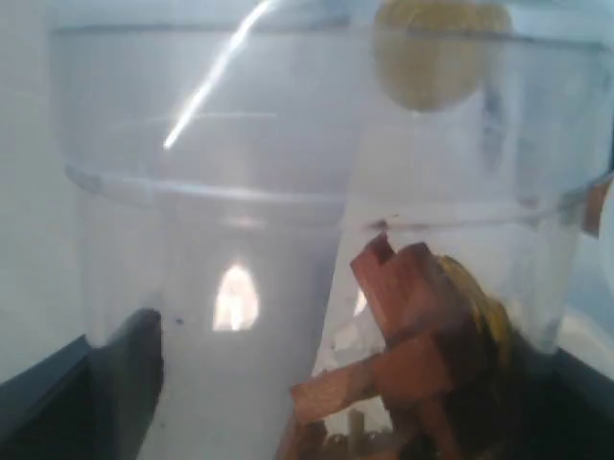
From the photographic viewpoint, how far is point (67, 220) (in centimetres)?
41.7

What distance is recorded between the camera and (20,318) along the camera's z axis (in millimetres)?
382

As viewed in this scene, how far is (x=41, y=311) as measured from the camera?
0.391 m

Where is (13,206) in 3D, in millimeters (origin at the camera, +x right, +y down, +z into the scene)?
(-243, -2, 397)

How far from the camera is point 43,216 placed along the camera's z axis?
40.7cm

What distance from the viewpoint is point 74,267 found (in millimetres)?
412

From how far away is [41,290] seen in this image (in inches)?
15.54

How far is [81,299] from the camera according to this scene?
1.340 feet

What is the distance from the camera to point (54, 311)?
0.396 metres

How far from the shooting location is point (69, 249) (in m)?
0.413
